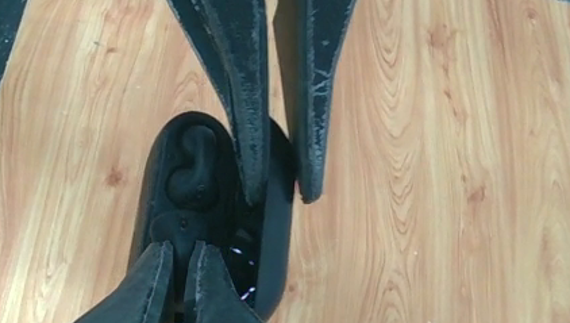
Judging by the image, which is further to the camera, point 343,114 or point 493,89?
point 493,89

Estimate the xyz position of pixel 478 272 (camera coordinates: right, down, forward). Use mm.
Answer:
(176, 103, 563)

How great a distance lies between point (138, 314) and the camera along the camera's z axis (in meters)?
0.093

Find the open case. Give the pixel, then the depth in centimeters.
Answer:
(277,233), 15.4 centimeters

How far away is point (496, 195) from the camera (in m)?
0.609

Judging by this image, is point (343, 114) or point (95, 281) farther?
point (343, 114)

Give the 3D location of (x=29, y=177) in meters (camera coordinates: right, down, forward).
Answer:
(-0.213, 0.013, 0.459)

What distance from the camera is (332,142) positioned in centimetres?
57.3

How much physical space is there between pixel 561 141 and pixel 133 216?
466 mm

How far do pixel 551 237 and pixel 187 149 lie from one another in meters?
0.533

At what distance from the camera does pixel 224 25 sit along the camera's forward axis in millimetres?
131

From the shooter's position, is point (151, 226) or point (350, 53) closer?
point (151, 226)

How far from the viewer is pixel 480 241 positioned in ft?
1.897

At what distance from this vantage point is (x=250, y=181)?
155 mm

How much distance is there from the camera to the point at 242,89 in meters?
0.141

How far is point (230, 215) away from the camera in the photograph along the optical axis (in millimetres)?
160

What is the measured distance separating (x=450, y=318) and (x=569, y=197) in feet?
0.666

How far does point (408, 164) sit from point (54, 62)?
351 millimetres
